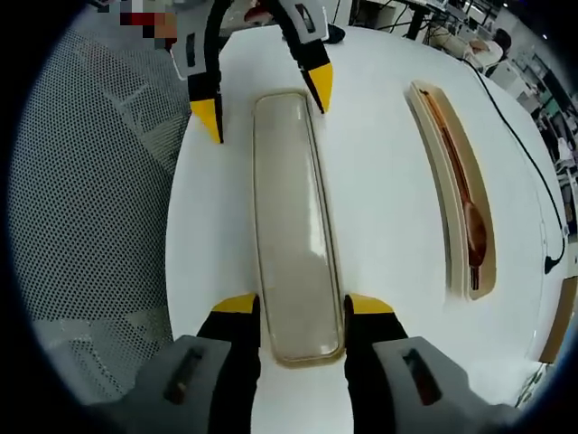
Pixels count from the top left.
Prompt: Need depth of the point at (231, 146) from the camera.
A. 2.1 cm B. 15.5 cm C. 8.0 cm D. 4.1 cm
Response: B

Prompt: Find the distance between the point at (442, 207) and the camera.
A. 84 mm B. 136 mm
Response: B

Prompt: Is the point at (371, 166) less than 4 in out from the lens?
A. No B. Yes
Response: A

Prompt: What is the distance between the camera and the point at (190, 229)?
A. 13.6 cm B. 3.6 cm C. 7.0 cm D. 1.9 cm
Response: A

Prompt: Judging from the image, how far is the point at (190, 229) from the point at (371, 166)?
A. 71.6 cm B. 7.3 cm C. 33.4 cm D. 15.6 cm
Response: D

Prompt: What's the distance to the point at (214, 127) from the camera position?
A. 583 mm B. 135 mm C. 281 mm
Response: B

